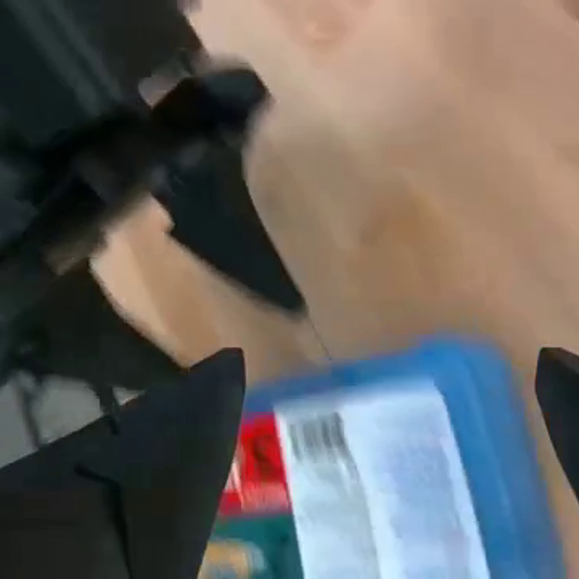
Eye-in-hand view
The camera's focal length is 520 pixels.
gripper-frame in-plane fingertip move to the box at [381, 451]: left: 0.2 centimetres, down: 5.6 centimetres
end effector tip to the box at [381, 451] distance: 7.4 centimetres
